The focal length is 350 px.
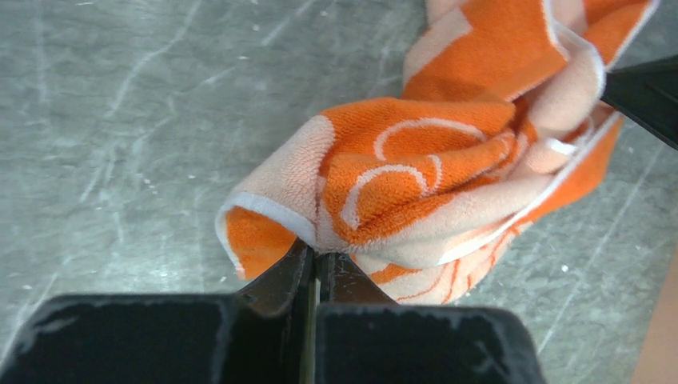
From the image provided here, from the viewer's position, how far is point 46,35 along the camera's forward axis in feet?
0.629

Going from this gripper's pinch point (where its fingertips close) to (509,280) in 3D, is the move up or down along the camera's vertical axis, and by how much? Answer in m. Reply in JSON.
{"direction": "down", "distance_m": 0.063}

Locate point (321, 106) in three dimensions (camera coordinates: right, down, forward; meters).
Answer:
(-0.012, -0.061, 0.242)

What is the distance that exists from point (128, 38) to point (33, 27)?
0.046 m

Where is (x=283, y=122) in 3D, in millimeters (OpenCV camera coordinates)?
(-37, -49, 236)

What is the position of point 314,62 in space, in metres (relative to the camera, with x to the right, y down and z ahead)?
(-0.016, -0.089, 0.234)

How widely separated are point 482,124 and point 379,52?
108 millimetres

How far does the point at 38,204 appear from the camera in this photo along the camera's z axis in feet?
0.675

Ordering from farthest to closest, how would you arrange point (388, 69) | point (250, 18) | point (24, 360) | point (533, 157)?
point (388, 69)
point (250, 18)
point (533, 157)
point (24, 360)

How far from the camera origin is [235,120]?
0.228 metres

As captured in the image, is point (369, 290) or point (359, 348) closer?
point (359, 348)

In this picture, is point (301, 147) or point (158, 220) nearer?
point (301, 147)

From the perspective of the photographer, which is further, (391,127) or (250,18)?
(250,18)

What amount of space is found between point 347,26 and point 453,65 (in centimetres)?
7.7

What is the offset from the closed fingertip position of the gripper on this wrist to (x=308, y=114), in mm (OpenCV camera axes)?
(-15, -73, 91)

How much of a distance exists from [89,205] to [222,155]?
0.086 meters

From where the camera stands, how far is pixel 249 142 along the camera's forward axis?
233 mm

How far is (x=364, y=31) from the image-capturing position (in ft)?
0.787

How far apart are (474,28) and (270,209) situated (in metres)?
0.192

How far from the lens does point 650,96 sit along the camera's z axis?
0.245 m

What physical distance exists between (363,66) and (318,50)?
3.4cm

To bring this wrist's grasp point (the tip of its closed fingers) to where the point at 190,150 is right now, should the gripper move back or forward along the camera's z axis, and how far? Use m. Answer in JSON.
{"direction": "forward", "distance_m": 0.074}

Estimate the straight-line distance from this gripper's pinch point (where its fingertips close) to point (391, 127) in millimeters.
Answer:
55

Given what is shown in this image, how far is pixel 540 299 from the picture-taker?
0.335 m

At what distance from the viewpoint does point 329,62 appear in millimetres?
237

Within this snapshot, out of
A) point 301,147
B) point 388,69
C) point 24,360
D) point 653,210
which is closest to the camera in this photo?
point 24,360

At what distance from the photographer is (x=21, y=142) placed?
19.8 centimetres
